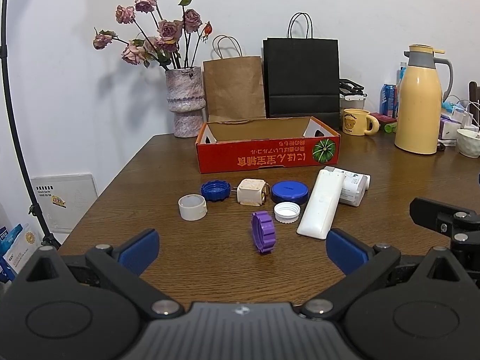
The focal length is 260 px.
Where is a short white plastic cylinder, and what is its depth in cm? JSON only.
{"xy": [193, 207], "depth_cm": 41.3}
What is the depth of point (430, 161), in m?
0.587
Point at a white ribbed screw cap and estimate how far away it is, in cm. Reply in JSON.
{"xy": [287, 213], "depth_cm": 39.8}
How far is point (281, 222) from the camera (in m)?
0.402
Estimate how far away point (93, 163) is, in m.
1.039
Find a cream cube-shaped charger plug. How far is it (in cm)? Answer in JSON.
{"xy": [252, 192], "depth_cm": 44.5}
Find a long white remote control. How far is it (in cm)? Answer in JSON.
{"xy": [320, 207], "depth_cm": 37.8}
